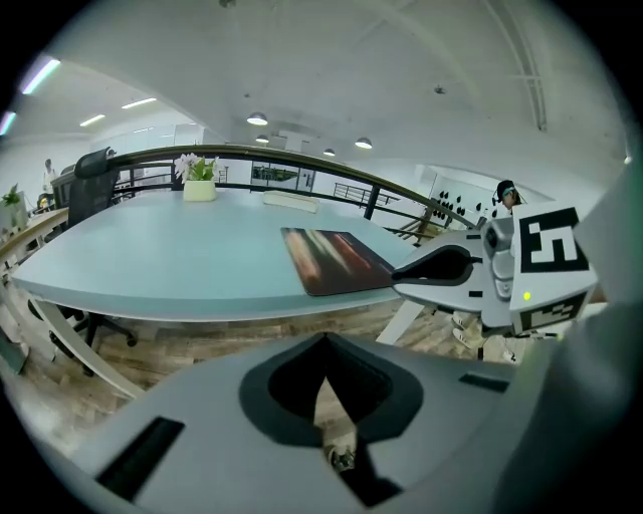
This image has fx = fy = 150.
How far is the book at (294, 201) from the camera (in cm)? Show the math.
Actual size ≈ 22.2 cm
Edges: (263, 196), (318, 206)
Size in the image = √((318 − 263)² + (206 − 196)²) = 56 px
Depth = focal length × actual size / size in the image = 150 × 22.2 / 56 = 59.5 cm
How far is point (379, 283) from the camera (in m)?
0.224
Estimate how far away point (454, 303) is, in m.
0.110
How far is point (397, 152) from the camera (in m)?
3.693
